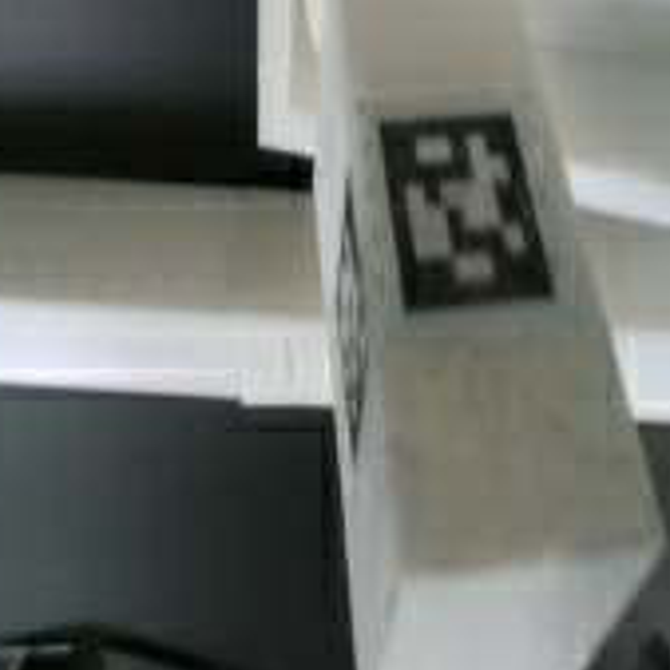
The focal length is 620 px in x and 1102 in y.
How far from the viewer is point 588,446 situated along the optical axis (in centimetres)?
7.4

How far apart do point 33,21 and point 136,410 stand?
0.312ft

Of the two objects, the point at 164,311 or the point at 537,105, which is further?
the point at 164,311

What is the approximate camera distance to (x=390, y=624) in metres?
0.073

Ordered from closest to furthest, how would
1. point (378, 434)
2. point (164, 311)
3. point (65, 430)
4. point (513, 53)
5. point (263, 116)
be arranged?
point (378, 434)
point (513, 53)
point (263, 116)
point (164, 311)
point (65, 430)

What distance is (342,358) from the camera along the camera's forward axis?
0.100 metres

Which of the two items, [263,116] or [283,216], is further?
[283,216]

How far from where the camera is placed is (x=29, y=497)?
26.8 centimetres

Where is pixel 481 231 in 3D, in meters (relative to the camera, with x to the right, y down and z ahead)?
(0.020, -0.008, 0.085)

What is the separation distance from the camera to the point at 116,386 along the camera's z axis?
180mm

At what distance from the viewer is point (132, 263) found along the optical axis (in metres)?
0.174

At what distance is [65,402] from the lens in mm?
239

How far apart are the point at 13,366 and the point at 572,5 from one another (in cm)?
15.9

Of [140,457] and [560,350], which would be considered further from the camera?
[140,457]

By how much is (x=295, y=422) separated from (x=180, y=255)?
73 millimetres

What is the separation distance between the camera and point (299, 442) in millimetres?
239

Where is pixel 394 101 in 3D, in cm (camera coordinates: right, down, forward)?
(0.9, -1.9, 9.3)

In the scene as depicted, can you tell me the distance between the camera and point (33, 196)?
0.602 ft

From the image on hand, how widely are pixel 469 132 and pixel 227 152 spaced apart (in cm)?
10.4

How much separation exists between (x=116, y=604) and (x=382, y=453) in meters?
0.264

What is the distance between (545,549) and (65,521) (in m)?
0.251

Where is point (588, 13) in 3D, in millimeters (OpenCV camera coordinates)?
(61, -43, 153)

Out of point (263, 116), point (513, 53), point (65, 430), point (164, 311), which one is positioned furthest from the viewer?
point (65, 430)
